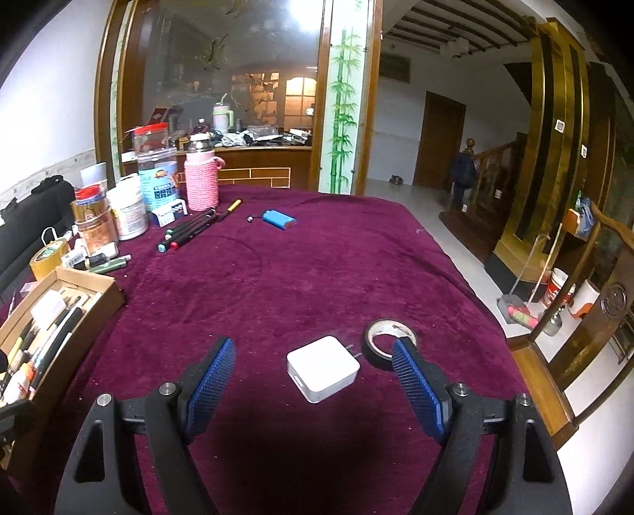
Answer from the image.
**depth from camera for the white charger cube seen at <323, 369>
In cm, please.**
It's roughly 19 cm from the lens.

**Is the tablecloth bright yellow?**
No, the tablecloth is dark purple.

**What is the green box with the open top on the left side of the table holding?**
The box is brown, not green; it holds pens and markers.

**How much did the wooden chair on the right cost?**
Can't tell from the photo.

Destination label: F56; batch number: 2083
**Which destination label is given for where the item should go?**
F56

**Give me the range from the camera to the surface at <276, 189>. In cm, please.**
67 cm or so.

